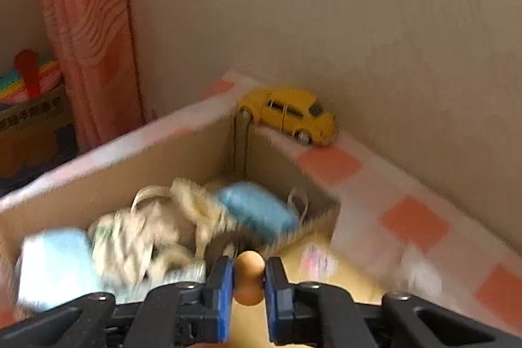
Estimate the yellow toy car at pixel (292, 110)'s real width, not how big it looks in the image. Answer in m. 0.051 meters
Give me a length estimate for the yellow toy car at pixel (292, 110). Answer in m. 0.110 meters
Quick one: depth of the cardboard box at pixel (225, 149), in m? 0.369 meters
